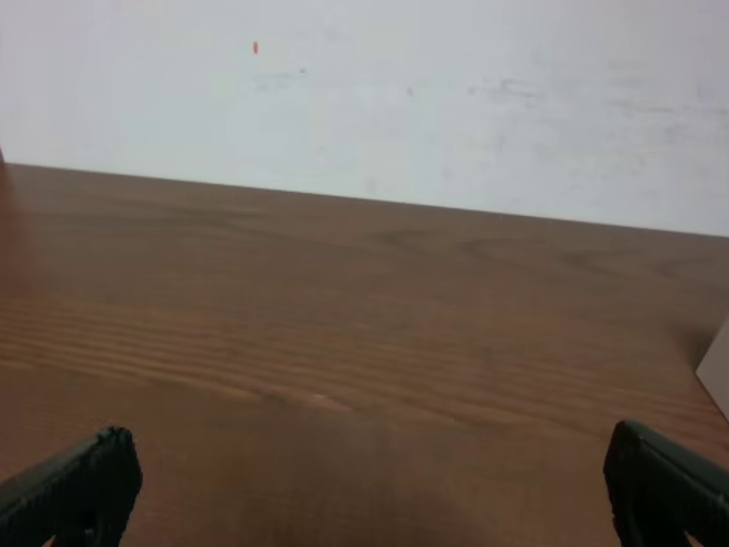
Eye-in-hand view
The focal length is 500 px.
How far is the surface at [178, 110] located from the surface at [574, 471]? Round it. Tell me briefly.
Around 57 centimeters.
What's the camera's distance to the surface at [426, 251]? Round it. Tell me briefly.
Around 52 centimeters.
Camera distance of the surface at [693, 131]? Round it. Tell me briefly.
55 centimeters from the camera.
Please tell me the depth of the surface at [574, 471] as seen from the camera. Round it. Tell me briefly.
Looks like 29 centimeters.
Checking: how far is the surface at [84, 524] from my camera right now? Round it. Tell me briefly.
Maybe 8 centimeters.
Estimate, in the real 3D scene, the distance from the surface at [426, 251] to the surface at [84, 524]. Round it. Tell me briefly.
Somewhere around 46 centimeters.
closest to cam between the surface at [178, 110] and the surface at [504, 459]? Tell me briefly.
The surface at [504, 459] is nearer.
